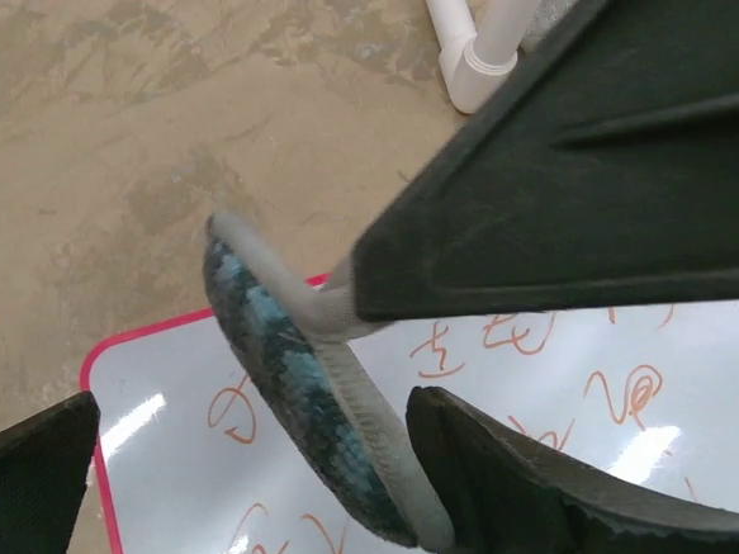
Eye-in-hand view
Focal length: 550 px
How far does the TCP still need to travel forward to reach the level of the whiteboard near 668,392? I need it in m. Return JSON.
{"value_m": 0.092}
State the lateral offset of the whiteboard near 668,392 with respect to the gripper tips. I need it in m. Return JSON. Positive means left.
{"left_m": -0.229}
